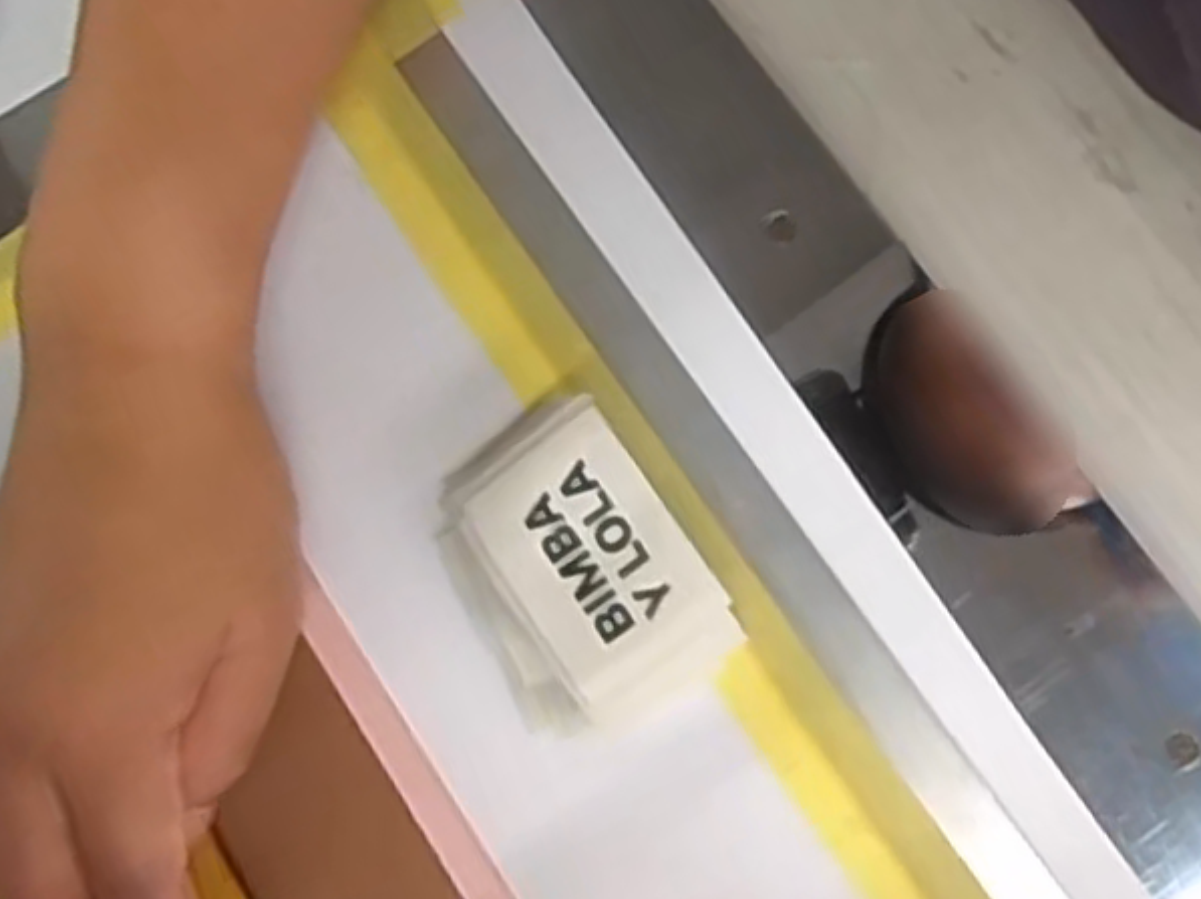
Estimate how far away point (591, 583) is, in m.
0.290
